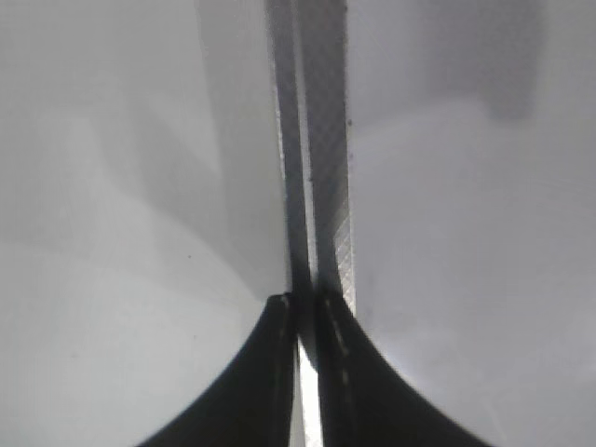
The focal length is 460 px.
depth check: point 135,64 vs point 406,402, which is farther -> Point 135,64.
Guess how far point 531,86 is from the lens. Answer in centimeters. -> 10.5 cm.
how far is it point 285,107 to point 439,251
Answer in centimeters. -> 5.3 cm.
If you stretched a string from point 531,86 straight to point 135,64, how long would it be? Answer in centimeters. -> 9.0 cm.
Give me the depth of point 285,107. Answer in centimeters. -> 10.4 cm.
What's the distance from my viewpoint to point 439,251? Answer in centimeters. -> 11.6 cm.
Would you say point 247,181 lies more than 9 cm from where the camera is? Yes or no? -> Yes.
Quick check: how far is point 247,181 from point 406,402? Answer in centimeters. -> 6.2 cm.
